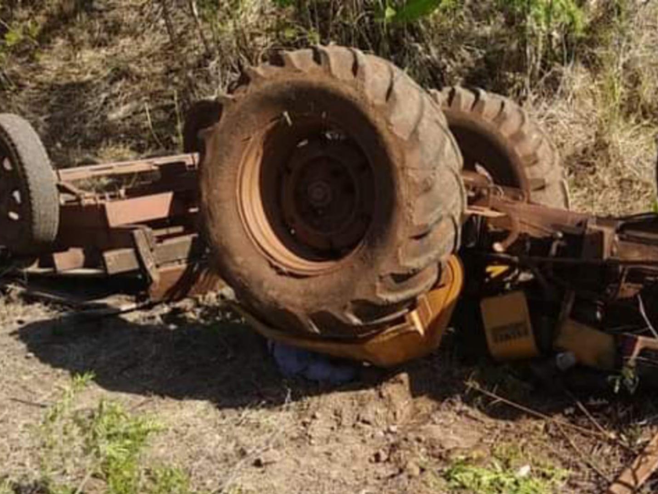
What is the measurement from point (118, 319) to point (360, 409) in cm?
183

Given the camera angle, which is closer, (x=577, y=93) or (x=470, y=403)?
(x=470, y=403)

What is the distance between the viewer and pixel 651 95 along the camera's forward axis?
730 centimetres

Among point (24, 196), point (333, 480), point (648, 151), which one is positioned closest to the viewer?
point (333, 480)

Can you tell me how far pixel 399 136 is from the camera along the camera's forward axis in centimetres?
383

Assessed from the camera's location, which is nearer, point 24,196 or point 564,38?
point 24,196

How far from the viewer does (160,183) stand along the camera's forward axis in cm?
580

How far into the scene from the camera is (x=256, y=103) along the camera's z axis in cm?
421

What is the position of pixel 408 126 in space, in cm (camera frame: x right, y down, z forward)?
(30, -45, 383)

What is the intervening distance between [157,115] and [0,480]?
619cm

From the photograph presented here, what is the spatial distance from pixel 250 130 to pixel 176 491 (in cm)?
152

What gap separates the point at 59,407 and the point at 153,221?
2.02 metres

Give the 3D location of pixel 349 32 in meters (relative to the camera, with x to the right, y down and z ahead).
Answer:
(0.17, -1.73, 8.29)

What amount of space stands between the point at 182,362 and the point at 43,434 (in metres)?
0.99

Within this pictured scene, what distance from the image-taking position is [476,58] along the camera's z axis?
7826mm

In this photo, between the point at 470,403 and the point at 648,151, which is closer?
the point at 470,403

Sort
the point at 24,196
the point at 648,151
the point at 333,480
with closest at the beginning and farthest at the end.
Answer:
the point at 333,480 < the point at 24,196 < the point at 648,151

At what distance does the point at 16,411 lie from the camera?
4372 millimetres

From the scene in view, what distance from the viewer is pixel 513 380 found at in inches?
164

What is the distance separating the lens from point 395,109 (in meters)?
3.86

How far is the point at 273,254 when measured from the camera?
425cm

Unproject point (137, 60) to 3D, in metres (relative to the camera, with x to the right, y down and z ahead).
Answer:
(-1.90, -1.85, 10.17)

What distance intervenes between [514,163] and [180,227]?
1.91 m
